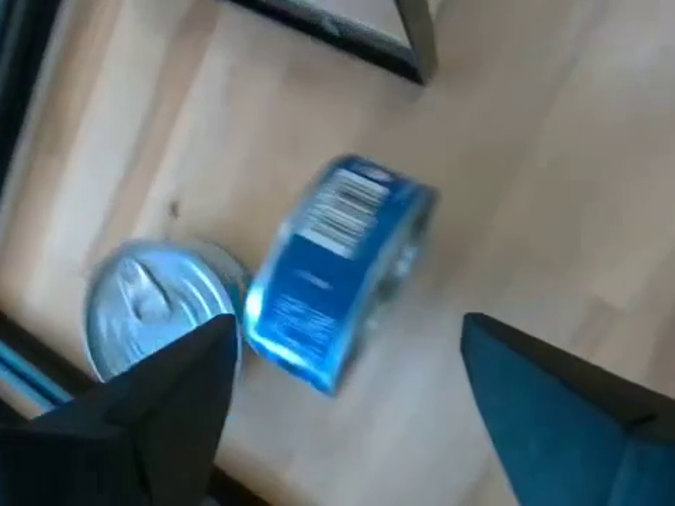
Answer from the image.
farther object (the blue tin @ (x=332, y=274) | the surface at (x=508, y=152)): the surface at (x=508, y=152)
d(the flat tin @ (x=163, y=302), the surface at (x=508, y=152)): 6.5 inches
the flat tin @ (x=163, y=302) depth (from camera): 8.1 inches
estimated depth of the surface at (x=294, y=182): 8.6 inches
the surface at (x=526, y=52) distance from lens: 7.4 inches
